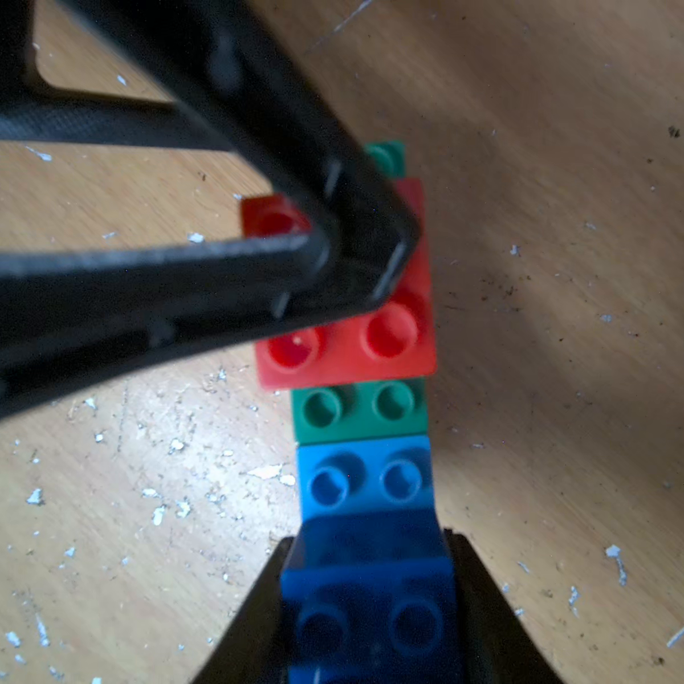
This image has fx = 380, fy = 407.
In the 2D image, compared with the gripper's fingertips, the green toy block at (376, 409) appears higher.
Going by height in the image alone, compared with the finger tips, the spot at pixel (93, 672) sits lower.
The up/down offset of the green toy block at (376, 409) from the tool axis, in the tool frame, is 3.7 centimeters up.
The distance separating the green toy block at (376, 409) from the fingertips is 3.8 centimeters.
